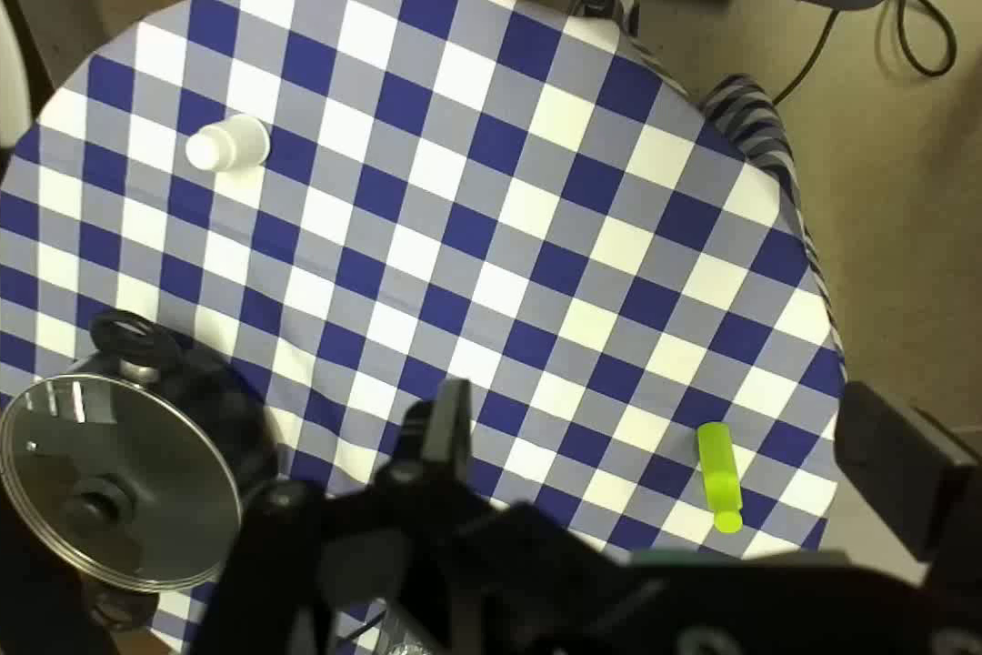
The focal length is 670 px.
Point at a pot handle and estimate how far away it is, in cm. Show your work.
Position in the image: (130, 337)
Edge pixels: (92, 323), (181, 357)
Span in pixels = √((181 − 92)² + (357 − 323)²) = 95 px
Physical span ≈ 7.8 cm
Depth = focal length × physical span / span in pixels = 670 × 7.8 / 95 = 55.0 cm
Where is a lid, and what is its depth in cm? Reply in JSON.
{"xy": [114, 471], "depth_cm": 60.9}
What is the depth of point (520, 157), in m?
0.562
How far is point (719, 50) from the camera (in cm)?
135.7
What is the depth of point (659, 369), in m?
0.613
